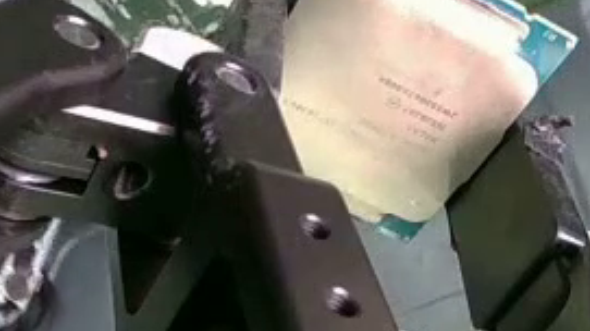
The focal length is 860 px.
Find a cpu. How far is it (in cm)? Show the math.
Location: (408, 103)
Endpoints: (286, 22), (498, 144)
Apparent size = √((498 - 286)² + (144 - 22)²) = 245 px
Actual size ≈ 4.1 cm
Distance = focal length × actual size / apparent size = 860 × 4.1 / 245 = 14.4 cm
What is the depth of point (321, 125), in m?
0.148
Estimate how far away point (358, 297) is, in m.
0.080
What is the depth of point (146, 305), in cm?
10.4
